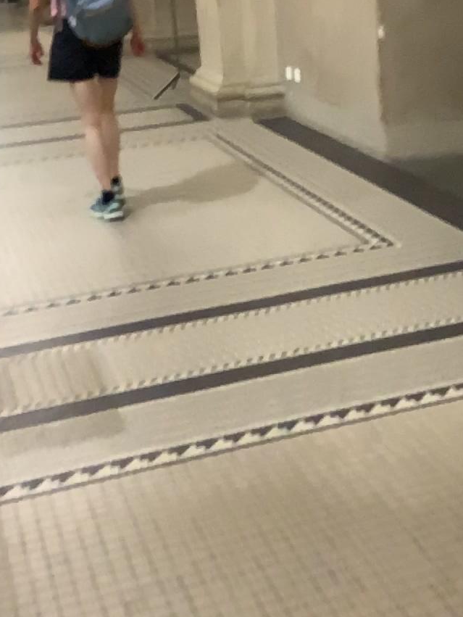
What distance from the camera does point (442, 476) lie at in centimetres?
296

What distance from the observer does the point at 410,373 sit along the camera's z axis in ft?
11.7

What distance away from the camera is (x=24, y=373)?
383cm

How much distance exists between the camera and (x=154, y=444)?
328cm

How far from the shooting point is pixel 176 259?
4839mm

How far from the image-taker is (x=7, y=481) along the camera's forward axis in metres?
3.15
